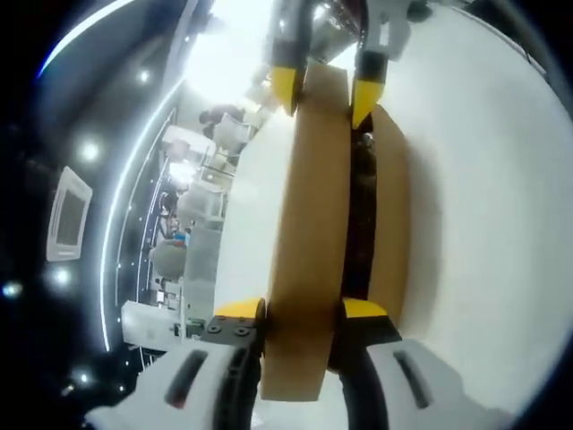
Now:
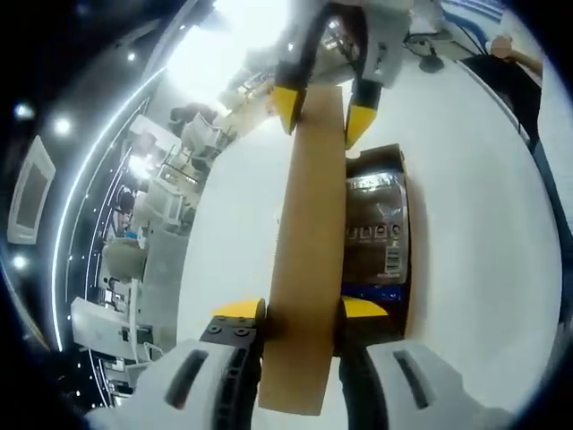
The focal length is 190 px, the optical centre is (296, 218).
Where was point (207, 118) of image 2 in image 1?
[235, 117]
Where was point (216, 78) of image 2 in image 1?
[237, 77]
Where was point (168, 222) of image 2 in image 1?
[211, 220]
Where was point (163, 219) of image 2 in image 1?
[205, 218]
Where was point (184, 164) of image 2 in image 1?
[224, 163]
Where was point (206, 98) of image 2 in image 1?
[231, 99]
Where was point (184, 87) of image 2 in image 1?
[208, 92]
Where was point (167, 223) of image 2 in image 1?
[210, 221]
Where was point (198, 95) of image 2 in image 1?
[223, 96]
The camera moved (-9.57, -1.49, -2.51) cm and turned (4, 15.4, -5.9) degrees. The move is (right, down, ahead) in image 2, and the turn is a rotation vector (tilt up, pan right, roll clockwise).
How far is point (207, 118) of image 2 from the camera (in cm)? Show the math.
Same point in image 1: (235, 117)
Lens distortion: too large to triangulate
Depth by eye ≈ 249.0 cm
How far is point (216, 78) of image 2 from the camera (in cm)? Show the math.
Same point in image 1: (237, 77)
Lens distortion: too large to triangulate
Depth by eye ≈ 296.3 cm
